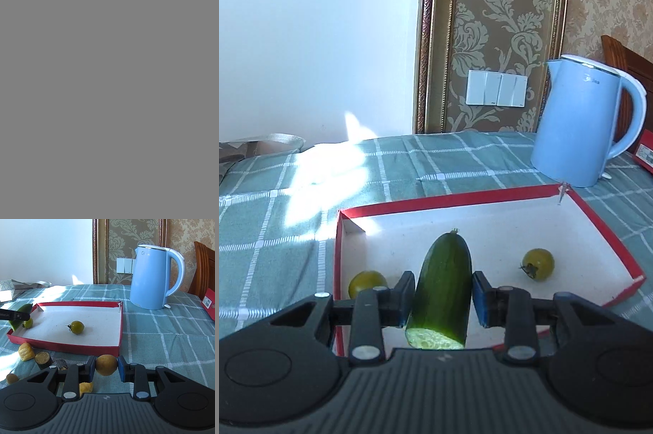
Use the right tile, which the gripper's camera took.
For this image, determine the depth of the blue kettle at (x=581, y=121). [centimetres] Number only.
38.7
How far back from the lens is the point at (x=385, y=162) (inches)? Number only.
17.8
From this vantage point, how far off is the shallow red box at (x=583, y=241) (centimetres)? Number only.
31.3
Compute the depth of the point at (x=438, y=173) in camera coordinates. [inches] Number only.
16.8
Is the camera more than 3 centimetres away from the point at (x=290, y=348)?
Yes.
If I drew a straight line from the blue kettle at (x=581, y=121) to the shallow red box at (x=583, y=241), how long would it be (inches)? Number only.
8.6
